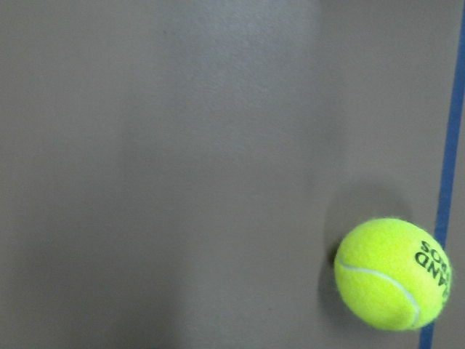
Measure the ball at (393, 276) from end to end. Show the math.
True size ~ 6.8 cm
Edges: (393, 218), (393, 330)
Size in the image = 330 - 218 = 112 px
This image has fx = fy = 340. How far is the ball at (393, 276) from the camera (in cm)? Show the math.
Distance from the camera = focal length * true size / size in the image = 340 * 6.8 / 112 = 20.6 cm
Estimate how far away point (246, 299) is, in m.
0.249
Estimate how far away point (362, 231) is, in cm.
22.0
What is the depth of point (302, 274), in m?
0.252
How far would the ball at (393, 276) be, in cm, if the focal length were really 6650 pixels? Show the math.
Distance from the camera = focal length * true size / size in the image = 6650 * 6.8 / 112 = 403.8 cm
